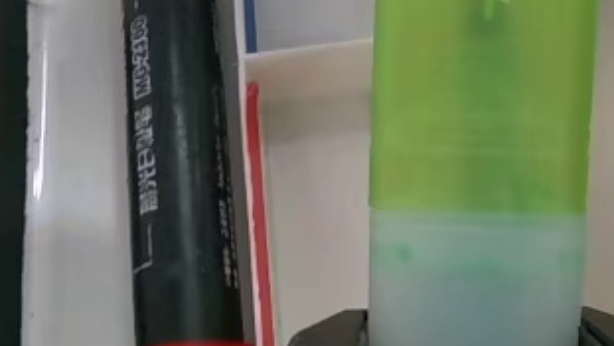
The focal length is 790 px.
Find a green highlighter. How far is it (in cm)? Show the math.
Position in the image: (484, 50)
Endpoints: (370, 321), (577, 331)
Apparent span = √((577 − 370)² + (331 − 321)²) = 207 px
Real span ≈ 2.4 cm
Distance from the camera = focal length × real span / apparent span = 790 × 2.4 / 207 = 9.2 cm
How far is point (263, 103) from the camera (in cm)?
15.4
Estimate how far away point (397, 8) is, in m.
0.09
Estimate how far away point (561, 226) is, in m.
0.09
